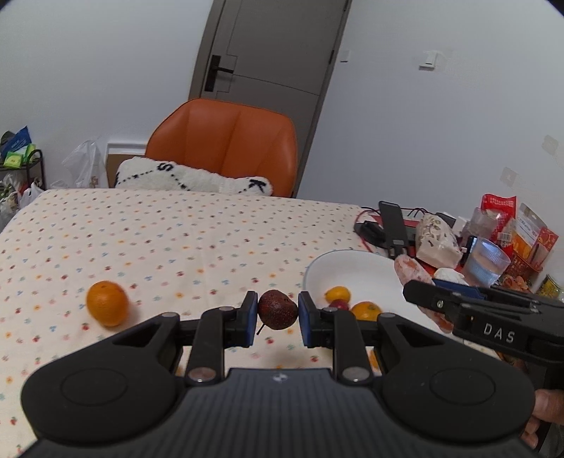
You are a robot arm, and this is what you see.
<question>Estimate the real-world distance between the spot at (202, 143) and the spot at (266, 64).</question>
<answer>1.02 m</answer>
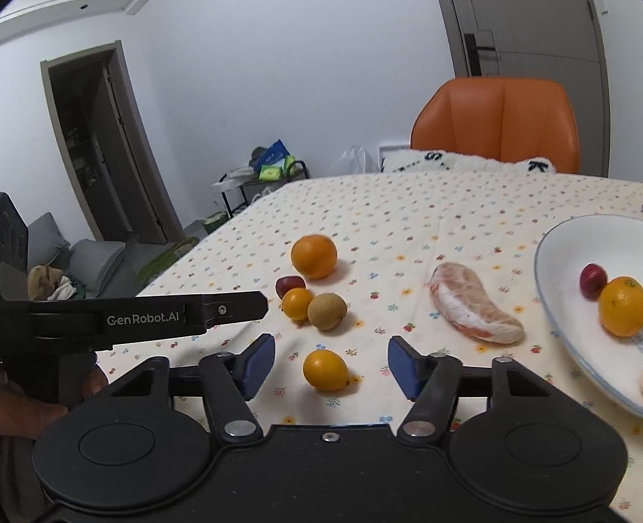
<question>Estimate the real-world distance between the spot at (451, 116) and the spot at (271, 276).</question>
<answer>0.71 m</answer>
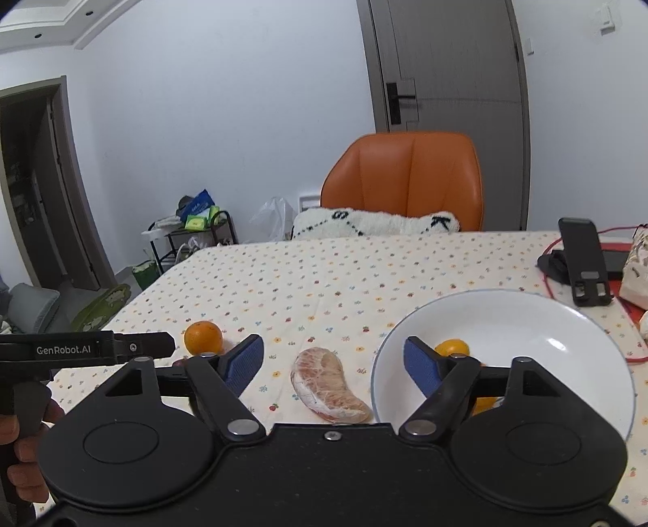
<question>Estimate the real-world distance between the spot at (480, 130) and the spot at (534, 222).</question>
<answer>0.60 m</answer>
